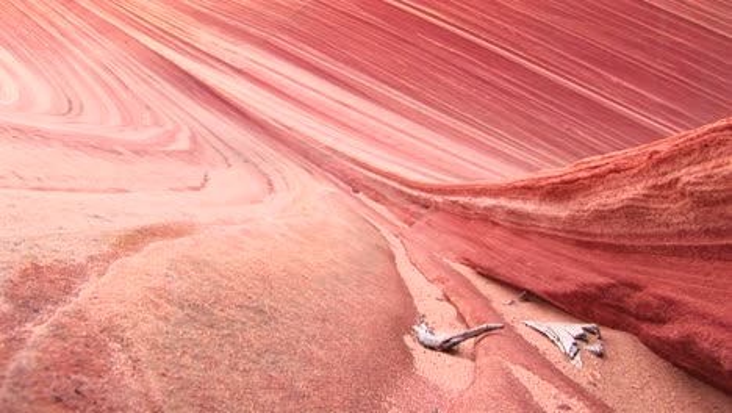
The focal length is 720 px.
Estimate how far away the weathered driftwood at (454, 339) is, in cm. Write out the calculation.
Endpoints: (411, 326), (503, 327)
Physical span ≈ 20.8 cm
Span in the image = √((503 - 411)² + (327 - 326)²) = 92 px
Distance = focal length · physical span / span in the image = 720 · 20.8 / 92 = 162.8 cm
